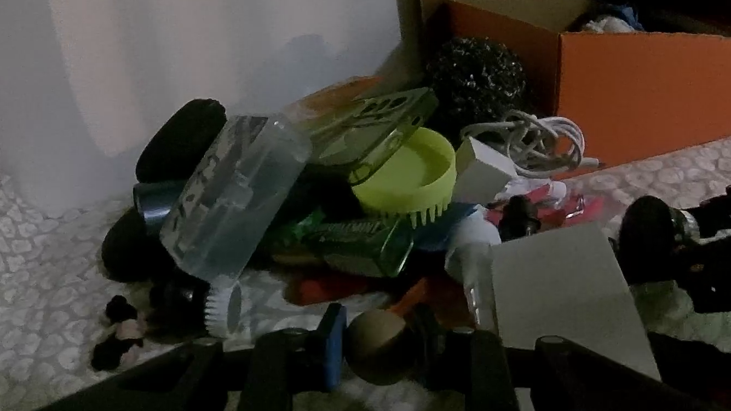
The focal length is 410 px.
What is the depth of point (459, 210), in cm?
20.1
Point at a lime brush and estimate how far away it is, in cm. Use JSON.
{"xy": [411, 178], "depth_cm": 19.6}
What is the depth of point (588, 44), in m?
0.217
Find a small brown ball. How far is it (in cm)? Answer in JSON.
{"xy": [375, 345], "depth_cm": 12.4}
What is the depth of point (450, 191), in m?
0.198
